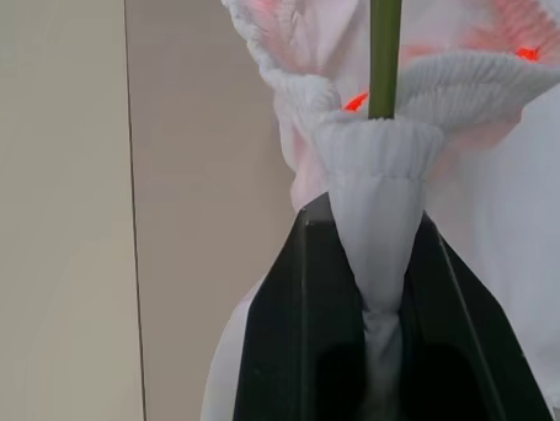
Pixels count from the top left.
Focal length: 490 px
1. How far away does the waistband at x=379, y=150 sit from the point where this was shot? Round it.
It's about 6 cm away.
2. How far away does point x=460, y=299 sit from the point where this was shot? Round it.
It's about 6 cm away.
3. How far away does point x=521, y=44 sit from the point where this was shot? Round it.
It's about 9 cm away.
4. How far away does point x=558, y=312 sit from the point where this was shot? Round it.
It's about 19 cm away.
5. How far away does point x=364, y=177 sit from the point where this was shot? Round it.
It's about 6 cm away.
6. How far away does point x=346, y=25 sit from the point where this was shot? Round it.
It's about 13 cm away.
